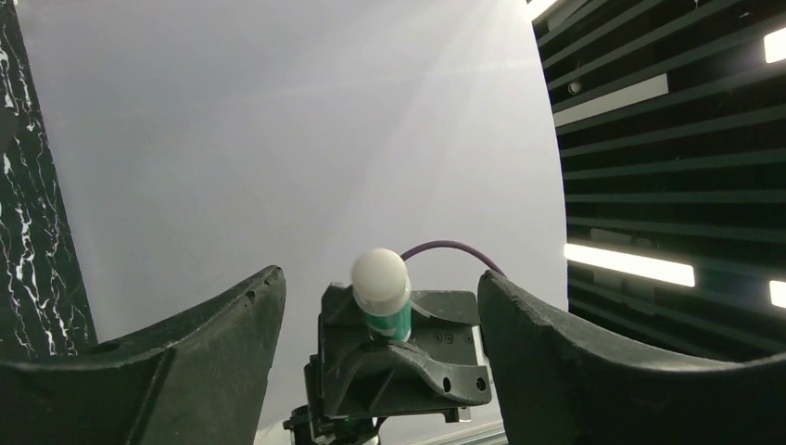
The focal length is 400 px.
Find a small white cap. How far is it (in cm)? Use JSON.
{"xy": [380, 277], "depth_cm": 12.8}
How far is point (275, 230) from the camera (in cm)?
79.3
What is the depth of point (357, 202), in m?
0.810
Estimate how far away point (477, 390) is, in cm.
23.4
